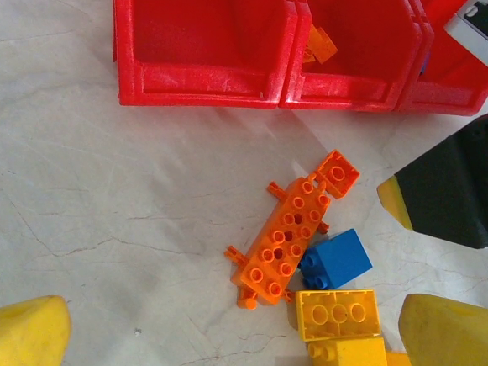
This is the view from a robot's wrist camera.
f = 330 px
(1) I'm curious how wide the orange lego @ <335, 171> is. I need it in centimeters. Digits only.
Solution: 3.1
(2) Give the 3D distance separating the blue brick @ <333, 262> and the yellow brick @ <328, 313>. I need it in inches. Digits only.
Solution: 1.4
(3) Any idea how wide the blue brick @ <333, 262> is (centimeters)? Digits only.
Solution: 3.2
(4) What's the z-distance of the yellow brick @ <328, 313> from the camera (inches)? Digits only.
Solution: 9.0
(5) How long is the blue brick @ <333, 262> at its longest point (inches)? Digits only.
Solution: 1.9
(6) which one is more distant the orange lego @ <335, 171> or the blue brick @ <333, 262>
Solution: orange lego
